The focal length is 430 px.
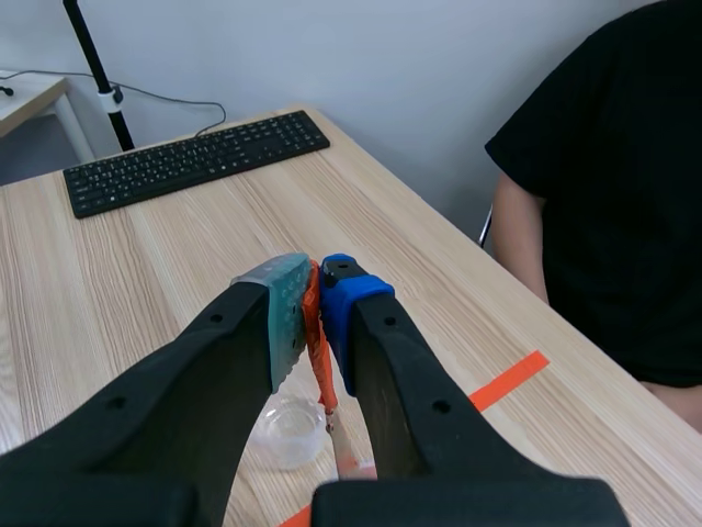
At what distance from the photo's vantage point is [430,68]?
798 millimetres

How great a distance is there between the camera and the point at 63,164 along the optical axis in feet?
3.411

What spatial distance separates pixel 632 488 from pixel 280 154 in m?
0.653

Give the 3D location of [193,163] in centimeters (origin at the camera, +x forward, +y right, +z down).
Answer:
(70.8, -27.1, -16.3)

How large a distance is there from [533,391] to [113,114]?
793 millimetres

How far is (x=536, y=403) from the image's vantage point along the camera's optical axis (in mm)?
454

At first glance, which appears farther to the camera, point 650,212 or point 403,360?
point 650,212

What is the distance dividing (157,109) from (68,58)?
0.198 m

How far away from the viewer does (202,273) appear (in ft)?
1.853

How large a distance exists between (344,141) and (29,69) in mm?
717

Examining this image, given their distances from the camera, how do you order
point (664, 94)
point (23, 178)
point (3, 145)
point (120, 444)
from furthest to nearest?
point (23, 178), point (3, 145), point (664, 94), point (120, 444)

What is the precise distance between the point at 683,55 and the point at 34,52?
114.8 centimetres

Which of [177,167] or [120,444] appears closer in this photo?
[120,444]

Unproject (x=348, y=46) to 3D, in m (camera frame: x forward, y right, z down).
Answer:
(0.790, -0.017, -0.398)

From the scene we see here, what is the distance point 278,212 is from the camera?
652 millimetres

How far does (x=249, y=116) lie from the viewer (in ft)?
2.735

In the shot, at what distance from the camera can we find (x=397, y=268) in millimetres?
582

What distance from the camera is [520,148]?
681mm

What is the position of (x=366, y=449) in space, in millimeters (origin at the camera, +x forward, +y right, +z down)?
(415, 9, 183)

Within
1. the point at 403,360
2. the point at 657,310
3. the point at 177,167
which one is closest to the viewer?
the point at 403,360

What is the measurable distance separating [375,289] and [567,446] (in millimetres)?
421

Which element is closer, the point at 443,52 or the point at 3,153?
the point at 443,52

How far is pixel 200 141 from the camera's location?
2.451 ft
